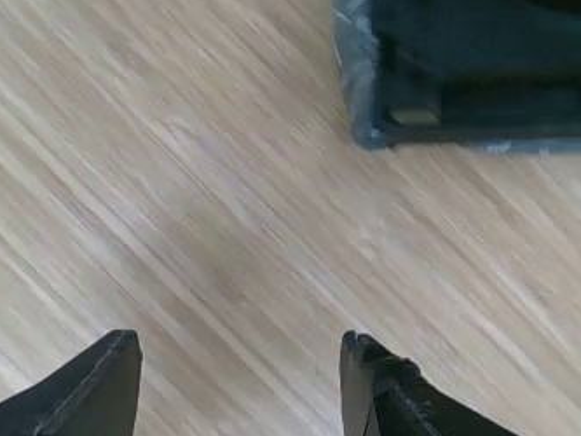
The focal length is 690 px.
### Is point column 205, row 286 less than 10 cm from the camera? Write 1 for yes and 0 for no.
0

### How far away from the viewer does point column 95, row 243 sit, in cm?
22.8 cm

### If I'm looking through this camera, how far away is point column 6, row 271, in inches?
8.8 in

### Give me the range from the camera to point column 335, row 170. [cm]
24.2 cm

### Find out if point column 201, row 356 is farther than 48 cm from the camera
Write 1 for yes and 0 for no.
0

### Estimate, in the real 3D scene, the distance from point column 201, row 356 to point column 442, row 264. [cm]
9.0 cm

